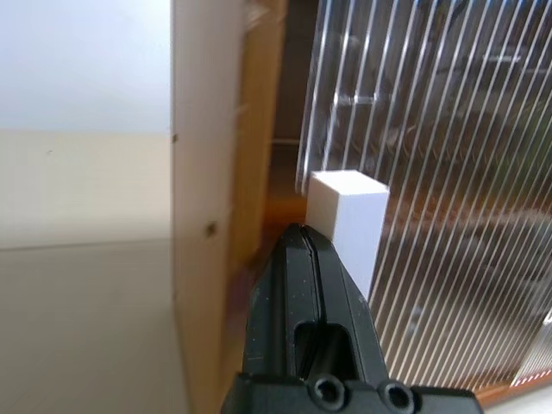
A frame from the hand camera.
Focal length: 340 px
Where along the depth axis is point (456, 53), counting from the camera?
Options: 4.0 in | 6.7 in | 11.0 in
4.0 in
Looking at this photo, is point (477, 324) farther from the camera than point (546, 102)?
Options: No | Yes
Yes
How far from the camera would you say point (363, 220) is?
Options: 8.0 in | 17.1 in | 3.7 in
3.7 in
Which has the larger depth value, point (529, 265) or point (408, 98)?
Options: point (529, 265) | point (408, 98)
point (529, 265)
